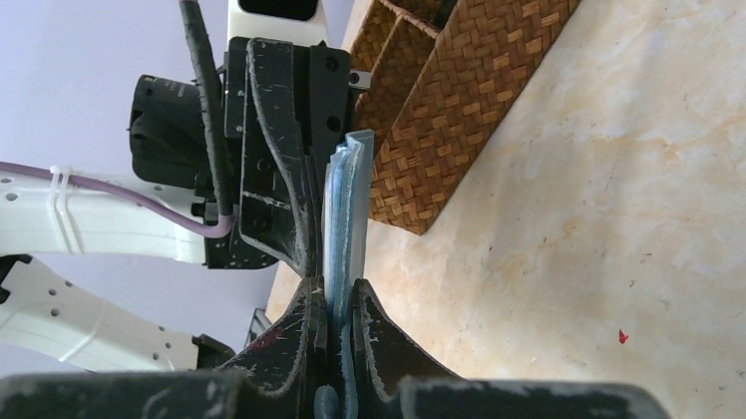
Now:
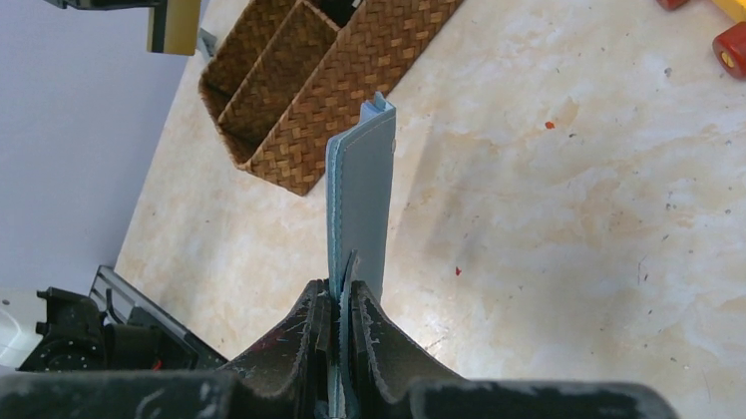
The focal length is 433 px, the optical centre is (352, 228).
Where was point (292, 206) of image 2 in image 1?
[412, 246]
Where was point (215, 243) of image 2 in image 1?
hidden
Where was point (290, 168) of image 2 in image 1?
[401, 204]
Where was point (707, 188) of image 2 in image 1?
out of view
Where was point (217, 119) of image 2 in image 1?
hidden
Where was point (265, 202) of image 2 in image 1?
[386, 243]
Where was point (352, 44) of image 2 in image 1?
[455, 49]
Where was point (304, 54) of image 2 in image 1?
[413, 75]
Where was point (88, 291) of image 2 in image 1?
[245, 334]
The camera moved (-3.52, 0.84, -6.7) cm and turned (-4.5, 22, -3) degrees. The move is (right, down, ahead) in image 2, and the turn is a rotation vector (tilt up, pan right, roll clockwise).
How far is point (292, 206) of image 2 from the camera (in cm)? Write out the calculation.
Same point in image 1: (412, 246)
Lens distortion: small
Without the rotation = (412, 246) rotated by (4.5, -22, 3) degrees = (243, 210)
Parallax in x = 243 - 292 = -49 px
Pixels from centre = 243 - 352 = -109 px
Depth = (focal length * move right - pixels from centre * move ahead) / parallax = (433 * (-3.52) - (-109) * (-6.7)) / (-49) = (-1524.16 - 730.3) / (-49) = -2254.46 / (-49) = 46.0 cm
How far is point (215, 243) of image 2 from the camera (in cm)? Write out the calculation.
Same point in image 1: hidden, so can't triangulate
Depth ~ 53.7 cm
